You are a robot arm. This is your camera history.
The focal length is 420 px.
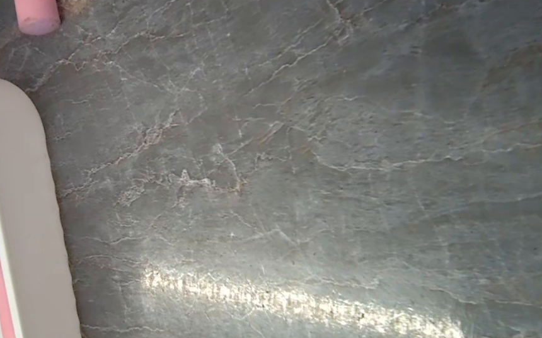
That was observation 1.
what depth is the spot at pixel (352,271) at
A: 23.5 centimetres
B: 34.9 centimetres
A
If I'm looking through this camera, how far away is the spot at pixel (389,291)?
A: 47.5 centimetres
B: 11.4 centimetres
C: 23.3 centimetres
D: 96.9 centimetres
C
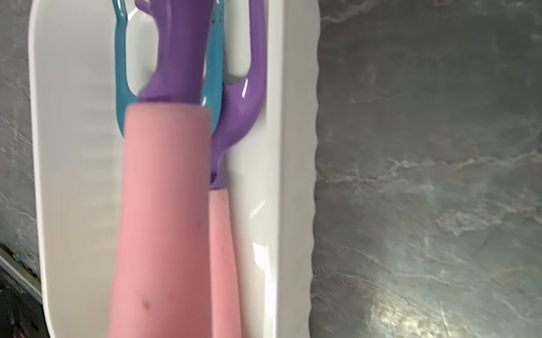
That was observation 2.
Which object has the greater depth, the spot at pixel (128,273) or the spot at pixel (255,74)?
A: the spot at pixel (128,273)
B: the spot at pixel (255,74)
B
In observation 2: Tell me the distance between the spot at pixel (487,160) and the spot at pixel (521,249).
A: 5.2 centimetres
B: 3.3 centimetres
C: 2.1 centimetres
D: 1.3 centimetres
B
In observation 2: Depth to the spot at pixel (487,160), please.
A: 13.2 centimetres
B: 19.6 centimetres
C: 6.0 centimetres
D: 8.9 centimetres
B
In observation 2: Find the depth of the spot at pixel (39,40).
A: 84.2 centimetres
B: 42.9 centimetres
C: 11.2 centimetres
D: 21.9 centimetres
D
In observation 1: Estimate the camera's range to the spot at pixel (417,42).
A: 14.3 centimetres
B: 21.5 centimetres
B
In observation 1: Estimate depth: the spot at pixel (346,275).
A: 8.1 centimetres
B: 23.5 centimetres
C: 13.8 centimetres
B
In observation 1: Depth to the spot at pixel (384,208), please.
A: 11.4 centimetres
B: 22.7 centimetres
B
